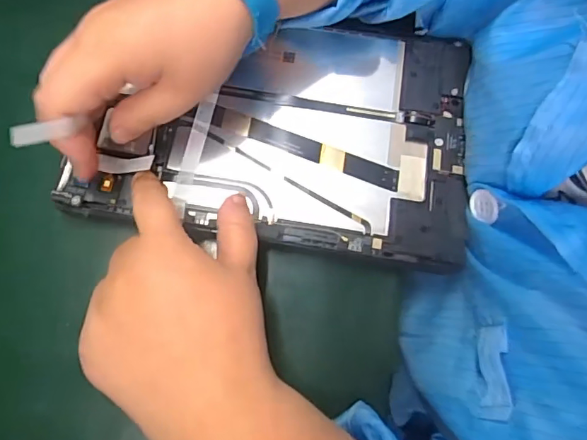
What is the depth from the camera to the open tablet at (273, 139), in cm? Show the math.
Edges: (61, 160), (466, 212)
Actual span parallel to the image plane: about 24.9 cm
Span in pixels = sqrt((466 - 61)^2 + (212 - 160)^2) = 408 px
Focal length: about 480 px
Distance from the camera = focal length * actual span / span in pixels = 480 * 24.9 / 408 = 29.3 cm
